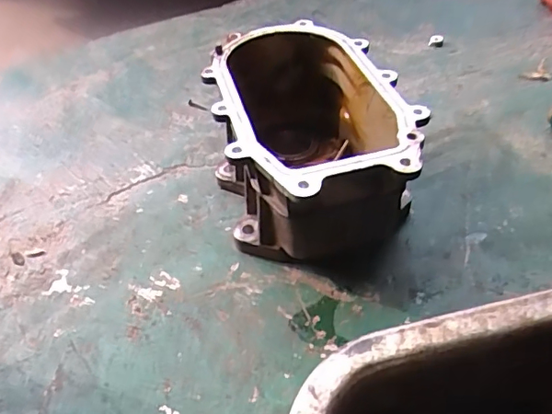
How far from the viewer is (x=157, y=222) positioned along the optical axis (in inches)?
21.17

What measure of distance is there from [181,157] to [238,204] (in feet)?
0.364

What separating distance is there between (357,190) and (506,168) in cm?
25.1

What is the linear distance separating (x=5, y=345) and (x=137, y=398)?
0.134 m

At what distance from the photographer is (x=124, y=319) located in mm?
458

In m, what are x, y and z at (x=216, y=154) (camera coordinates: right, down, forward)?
(-0.070, -0.063, 0.617)

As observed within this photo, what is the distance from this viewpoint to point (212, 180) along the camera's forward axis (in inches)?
22.90

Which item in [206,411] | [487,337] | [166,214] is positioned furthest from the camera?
[166,214]

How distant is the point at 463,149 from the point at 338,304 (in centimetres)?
27.3

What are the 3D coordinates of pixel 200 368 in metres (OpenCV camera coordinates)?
(-0.061, 0.130, 0.419)

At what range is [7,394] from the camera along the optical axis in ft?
1.351

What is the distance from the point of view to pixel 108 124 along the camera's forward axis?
67.9cm

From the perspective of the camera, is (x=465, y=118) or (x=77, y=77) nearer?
(x=465, y=118)

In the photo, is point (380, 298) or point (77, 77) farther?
point (77, 77)

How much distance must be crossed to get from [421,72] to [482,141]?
157 millimetres

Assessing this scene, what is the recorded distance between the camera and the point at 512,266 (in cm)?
46.4

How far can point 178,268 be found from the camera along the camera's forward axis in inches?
19.61

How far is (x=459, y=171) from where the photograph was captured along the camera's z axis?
58.3cm

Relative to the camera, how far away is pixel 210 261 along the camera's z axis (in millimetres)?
500

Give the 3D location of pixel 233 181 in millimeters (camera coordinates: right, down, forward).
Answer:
(-46, -27, 564)

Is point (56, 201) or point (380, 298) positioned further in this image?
point (56, 201)

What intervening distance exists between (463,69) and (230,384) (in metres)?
0.570

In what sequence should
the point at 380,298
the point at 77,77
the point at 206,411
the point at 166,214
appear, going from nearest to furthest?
the point at 206,411, the point at 380,298, the point at 166,214, the point at 77,77
